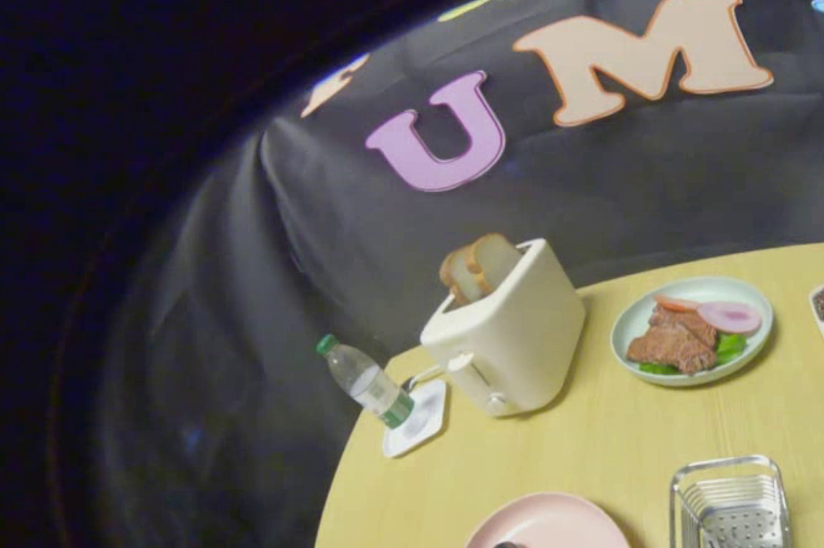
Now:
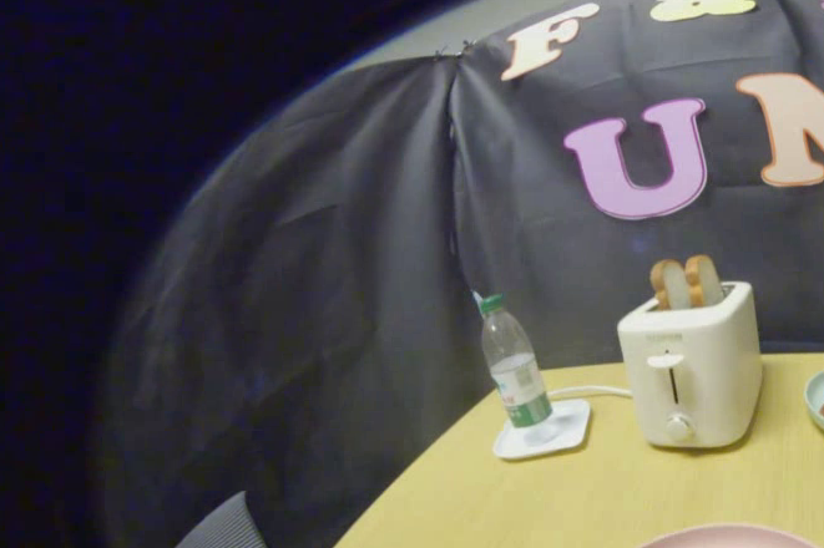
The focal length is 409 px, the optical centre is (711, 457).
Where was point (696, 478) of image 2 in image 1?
[527, 441]
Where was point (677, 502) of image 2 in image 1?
[513, 469]
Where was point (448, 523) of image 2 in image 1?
[371, 526]
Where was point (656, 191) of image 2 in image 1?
[461, 159]
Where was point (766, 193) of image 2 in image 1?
[566, 133]
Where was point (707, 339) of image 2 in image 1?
[489, 332]
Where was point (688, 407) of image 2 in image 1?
[499, 387]
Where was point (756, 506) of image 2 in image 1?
[570, 462]
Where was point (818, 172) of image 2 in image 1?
[615, 102]
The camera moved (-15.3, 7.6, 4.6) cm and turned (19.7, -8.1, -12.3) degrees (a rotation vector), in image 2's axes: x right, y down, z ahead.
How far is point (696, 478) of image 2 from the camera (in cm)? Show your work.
Same point in image 1: (527, 441)
Lens distortion: too large to triangulate
Depth by eye ≈ 43.7 cm
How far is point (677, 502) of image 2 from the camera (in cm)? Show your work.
Same point in image 1: (513, 469)
Lens distortion: too large to triangulate
Depth by eye ≈ 40.6 cm
